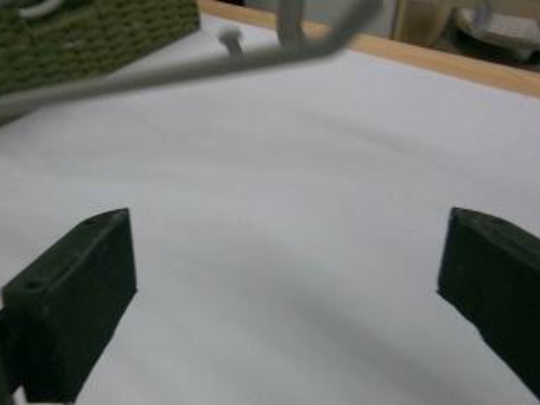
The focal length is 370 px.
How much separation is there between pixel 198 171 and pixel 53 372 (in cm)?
25.8

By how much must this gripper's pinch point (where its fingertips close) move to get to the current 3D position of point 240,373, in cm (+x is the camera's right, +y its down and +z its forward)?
(-2.0, 8.6, 8.3)

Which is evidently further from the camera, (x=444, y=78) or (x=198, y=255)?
(x=444, y=78)

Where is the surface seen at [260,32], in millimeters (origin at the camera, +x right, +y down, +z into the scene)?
(-13, -235, 507)

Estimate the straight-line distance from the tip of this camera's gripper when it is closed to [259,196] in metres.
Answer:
0.176

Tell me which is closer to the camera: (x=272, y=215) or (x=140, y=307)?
(x=140, y=307)

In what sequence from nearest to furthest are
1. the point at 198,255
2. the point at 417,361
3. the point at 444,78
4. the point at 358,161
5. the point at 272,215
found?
the point at 417,361 → the point at 198,255 → the point at 272,215 → the point at 358,161 → the point at 444,78

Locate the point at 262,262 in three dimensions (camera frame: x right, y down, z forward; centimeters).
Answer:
(-0.5, 4.0, 24.6)

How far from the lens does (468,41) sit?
1714 mm

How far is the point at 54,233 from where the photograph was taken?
0.273 metres

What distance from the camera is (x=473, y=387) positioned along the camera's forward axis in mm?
186

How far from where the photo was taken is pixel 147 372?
19.9 cm

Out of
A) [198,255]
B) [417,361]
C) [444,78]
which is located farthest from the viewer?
[444,78]

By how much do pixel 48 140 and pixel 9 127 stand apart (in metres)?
0.065

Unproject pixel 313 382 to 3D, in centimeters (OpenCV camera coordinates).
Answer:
(2.2, 9.3, 19.1)

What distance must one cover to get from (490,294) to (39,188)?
0.339 metres

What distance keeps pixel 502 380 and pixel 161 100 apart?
1.233 ft

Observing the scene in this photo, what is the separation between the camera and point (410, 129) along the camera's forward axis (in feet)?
1.102

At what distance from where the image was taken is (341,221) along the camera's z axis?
26.6 cm

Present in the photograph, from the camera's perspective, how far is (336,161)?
311mm

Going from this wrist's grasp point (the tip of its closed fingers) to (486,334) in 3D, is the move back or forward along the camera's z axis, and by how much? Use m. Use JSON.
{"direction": "back", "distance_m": 0.027}

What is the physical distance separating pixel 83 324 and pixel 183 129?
1.007ft

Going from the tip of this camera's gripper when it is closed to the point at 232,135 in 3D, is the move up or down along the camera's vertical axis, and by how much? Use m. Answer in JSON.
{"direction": "up", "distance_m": 0.069}

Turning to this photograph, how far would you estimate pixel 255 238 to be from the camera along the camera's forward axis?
10.21 inches

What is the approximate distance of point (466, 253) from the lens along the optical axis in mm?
90

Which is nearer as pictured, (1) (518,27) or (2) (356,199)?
(2) (356,199)

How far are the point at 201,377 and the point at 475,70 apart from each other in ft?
1.441
